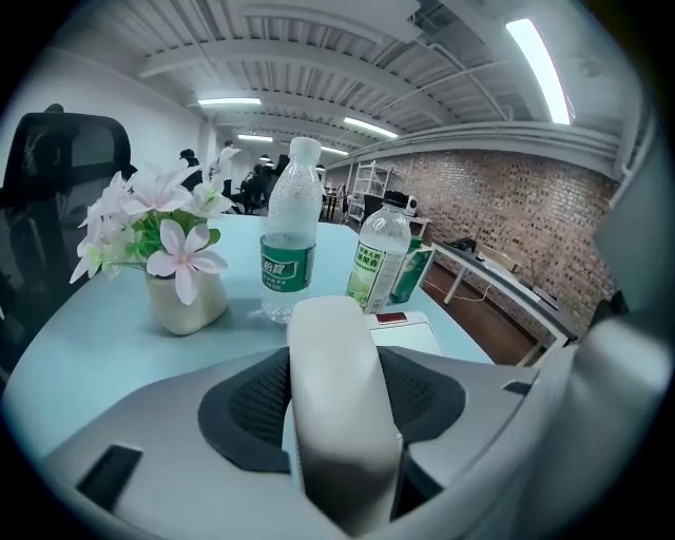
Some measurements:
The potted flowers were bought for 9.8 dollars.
Are the camera and the tall bottle at 291,210 less than 0.2 m apart?
yep
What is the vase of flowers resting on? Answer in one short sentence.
The vase of flowers is on the light blue table.
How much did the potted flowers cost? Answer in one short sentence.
The potted flowers cost 9.8 dollars.
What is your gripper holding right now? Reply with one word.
Nothing
Depth to the point at 427,216, please.
3.32 m
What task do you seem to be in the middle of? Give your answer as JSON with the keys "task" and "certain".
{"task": "possibly approaching the items on the table to pick one up", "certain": false}
Along the viewing direction, how far away is the shorter bottle at 379,264?
0.19 m
